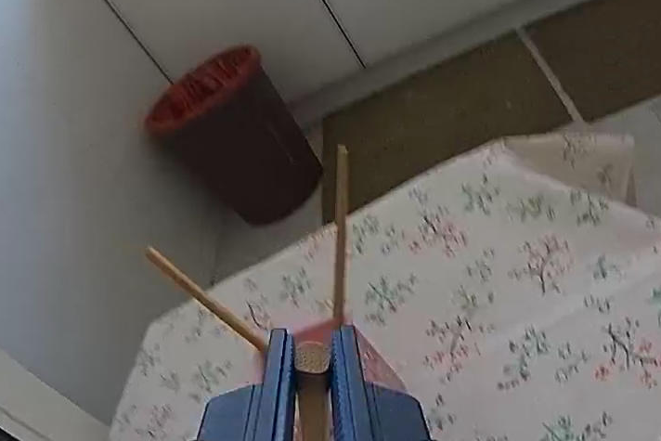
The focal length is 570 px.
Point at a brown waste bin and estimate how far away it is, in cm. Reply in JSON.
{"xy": [222, 115], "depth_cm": 98.8}
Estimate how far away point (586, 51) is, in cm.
99.6
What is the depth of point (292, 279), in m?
0.57
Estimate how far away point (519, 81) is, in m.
1.04
